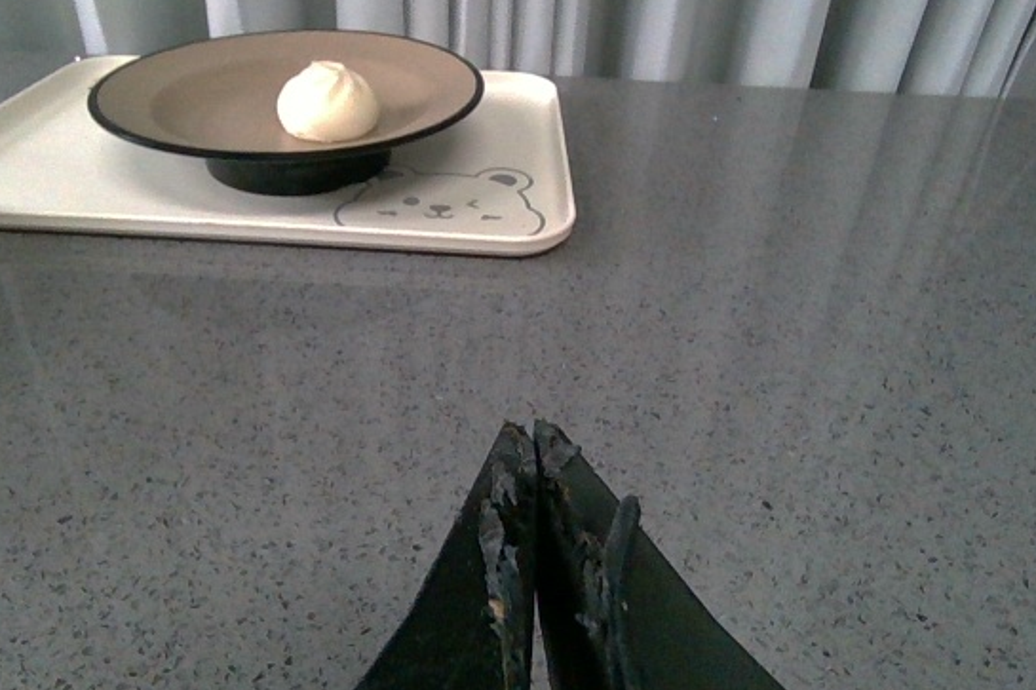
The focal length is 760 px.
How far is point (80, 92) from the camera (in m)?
0.591
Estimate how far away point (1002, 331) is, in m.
0.338
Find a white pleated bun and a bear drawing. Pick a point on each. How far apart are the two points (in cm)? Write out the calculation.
White pleated bun: pixel (327, 101), depth ≈ 42.6 cm
Bear drawing: pixel (443, 204), depth ≈ 42.6 cm
Gap across the image ≈ 8.7 cm
Depth gap = 42.6 - 42.6 = 0.0 cm
Total distance = √(gap across the image² + depth gap²) = √(8.7² + 0.0²) = 8.7 cm
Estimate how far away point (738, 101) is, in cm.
60.8
